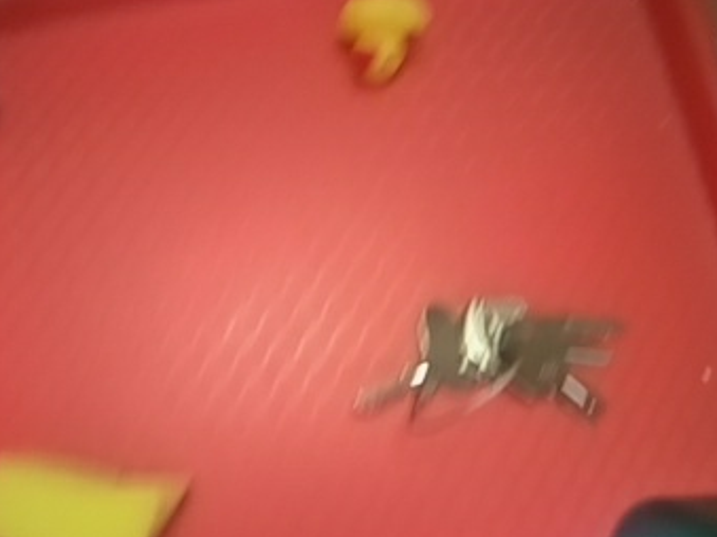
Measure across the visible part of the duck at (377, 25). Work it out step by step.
Physical size ≈ 3.0 cm
Opposite edges: (345, 3), (409, 47)
Size in the image = √((409 − 345)² + (47 − 3)²) = 78 px
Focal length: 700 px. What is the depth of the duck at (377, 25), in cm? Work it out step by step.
Depth = focal length × physical size / size in the image = 700 × 3.0 / 78 = 26.9 cm
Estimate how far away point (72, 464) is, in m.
0.235
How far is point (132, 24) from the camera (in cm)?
26.1
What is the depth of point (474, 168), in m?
0.264
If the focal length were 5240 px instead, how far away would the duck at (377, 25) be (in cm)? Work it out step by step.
Depth = focal length × physical size / size in the image = 5240 × 3.0 / 78 = 201.5 cm
